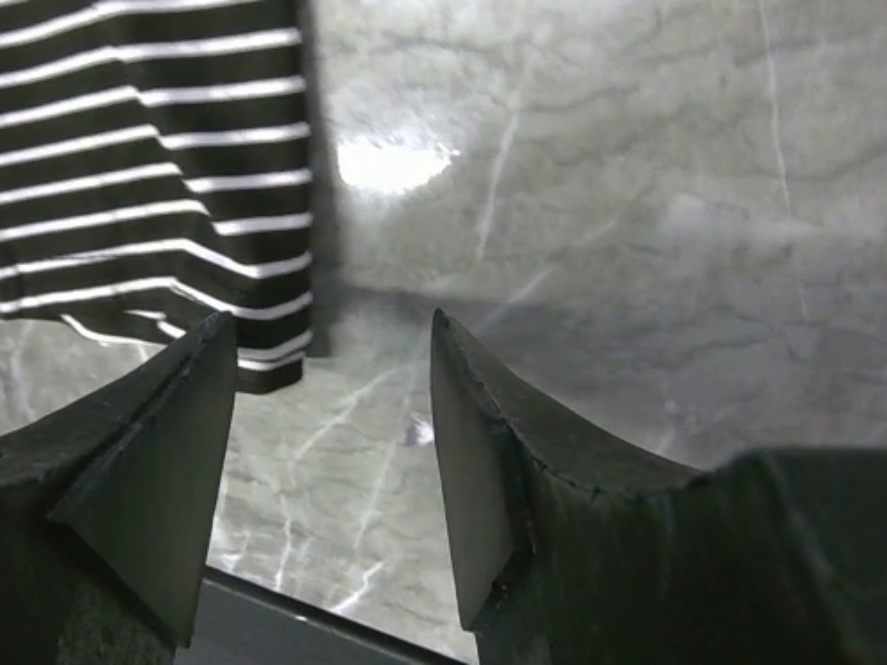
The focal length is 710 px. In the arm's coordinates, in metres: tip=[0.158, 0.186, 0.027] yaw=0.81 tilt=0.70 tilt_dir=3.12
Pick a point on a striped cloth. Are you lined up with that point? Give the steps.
Striped cloth: pixel (38, 16)
Going straight down, the gripper lands at: (372, 301)
Error right in the image ≈ -0.085 m
Error up in the image ≈ 0.062 m
Image right, in the arm's axes = (cos(yaw), sin(yaw)) = (cos(0.81), sin(0.81)) = (0.689, 0.724)
Image up, in the arm's axes = (-sin(yaw), cos(yaw)) = (-0.724, 0.689)
Move = error right × image right + error up × image up = -0.085 × (0.689, 0.724) + 0.062 × (-0.724, 0.689) = (-0.103, -0.019) m
Goal = tip + move = (0.158, 0.186) + (-0.103, -0.019) = (0.055, 0.167) m
Distance to move = √((-0.103)² + (-0.019)²) = 0.105 m
Lined up (within 0.02 m)? 0.105 ≥ 0.02, so no
